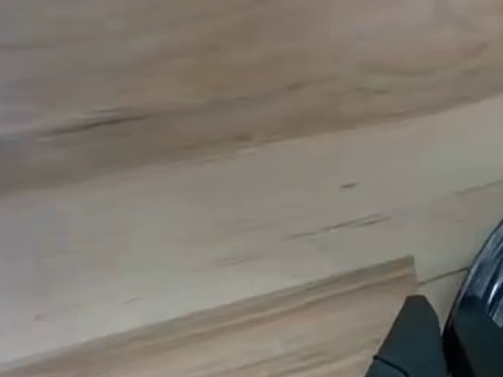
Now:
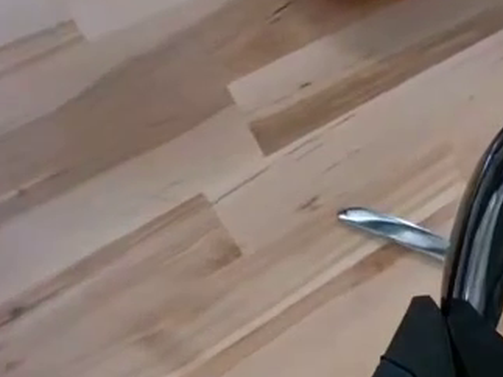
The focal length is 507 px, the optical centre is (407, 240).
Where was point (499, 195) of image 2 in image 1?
moved
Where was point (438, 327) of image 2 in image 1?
on the gripper
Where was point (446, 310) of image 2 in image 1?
on the gripper
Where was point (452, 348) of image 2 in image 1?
on the gripper
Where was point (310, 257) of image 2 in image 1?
out of view
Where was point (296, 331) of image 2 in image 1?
out of view
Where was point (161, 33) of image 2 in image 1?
out of view
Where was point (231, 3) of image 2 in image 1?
out of view
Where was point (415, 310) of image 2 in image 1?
on the gripper
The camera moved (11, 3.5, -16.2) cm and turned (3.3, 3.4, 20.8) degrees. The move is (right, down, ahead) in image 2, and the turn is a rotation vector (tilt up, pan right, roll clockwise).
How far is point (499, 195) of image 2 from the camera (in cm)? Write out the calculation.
In image 1: it moved, so can't triangulate
Estimated depth ≈ 10.0 cm
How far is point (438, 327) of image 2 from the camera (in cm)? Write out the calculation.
In image 1: it moves with the camera, so can't triangulate
Estimated depth ≈ 9.0 cm
